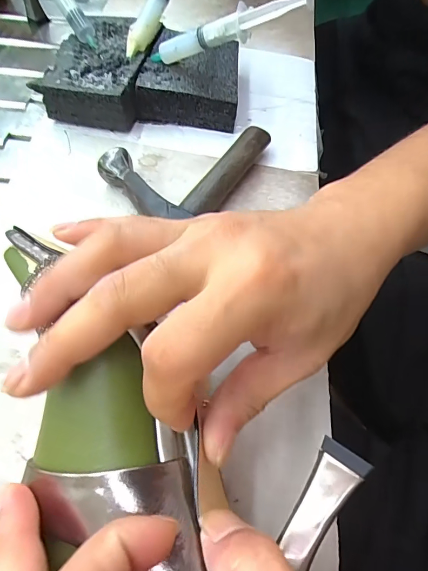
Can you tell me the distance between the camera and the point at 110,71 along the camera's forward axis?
33.6 cm

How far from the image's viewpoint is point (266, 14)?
0.900 feet

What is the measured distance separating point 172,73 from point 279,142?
0.110m

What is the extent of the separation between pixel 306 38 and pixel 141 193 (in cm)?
30.7

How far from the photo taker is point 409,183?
194 millimetres

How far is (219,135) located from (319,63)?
18.97 inches

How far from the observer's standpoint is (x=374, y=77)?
0.653m

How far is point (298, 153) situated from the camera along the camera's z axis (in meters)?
0.334

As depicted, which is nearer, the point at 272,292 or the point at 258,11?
the point at 272,292

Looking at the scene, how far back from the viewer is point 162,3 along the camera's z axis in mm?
336

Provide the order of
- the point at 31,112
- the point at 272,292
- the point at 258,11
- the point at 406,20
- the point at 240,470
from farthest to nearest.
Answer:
the point at 406,20 > the point at 31,112 > the point at 258,11 > the point at 240,470 > the point at 272,292

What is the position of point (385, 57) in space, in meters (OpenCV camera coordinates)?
(0.294, -0.391, 0.653)

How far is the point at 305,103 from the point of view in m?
0.366

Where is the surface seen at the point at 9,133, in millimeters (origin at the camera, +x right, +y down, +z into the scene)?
(-223, -165, 416)

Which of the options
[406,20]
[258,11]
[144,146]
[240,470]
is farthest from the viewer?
[406,20]

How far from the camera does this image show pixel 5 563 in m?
0.129

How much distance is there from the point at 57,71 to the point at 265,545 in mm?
369

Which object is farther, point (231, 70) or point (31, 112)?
point (31, 112)

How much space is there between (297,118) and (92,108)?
0.606ft

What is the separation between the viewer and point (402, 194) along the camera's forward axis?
0.192 m

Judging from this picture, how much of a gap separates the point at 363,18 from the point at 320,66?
0.103m

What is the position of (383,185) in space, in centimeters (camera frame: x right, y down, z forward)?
(8.8, -5.2, 19.8)
